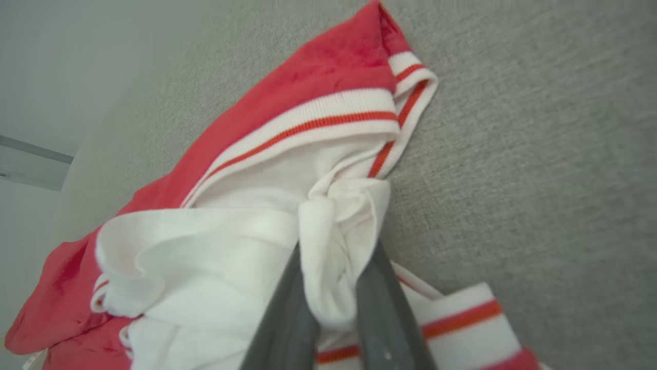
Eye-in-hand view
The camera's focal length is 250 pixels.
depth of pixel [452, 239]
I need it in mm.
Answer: 81 millimeters
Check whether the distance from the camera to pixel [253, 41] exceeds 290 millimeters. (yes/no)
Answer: no
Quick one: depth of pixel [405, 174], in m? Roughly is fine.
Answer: 0.09 meters
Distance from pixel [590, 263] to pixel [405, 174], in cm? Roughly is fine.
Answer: 6 centimeters
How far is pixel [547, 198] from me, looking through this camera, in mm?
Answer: 71 millimeters
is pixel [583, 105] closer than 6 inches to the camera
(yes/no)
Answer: yes
